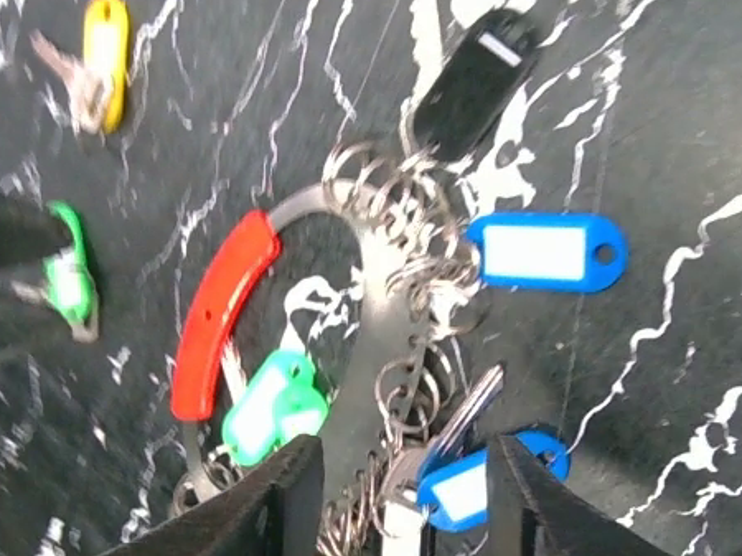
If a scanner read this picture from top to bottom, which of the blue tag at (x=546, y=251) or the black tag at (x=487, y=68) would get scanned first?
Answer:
The black tag.
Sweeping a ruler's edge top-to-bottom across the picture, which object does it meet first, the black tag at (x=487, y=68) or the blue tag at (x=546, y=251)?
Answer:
The black tag.
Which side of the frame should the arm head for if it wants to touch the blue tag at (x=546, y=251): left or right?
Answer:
Right.
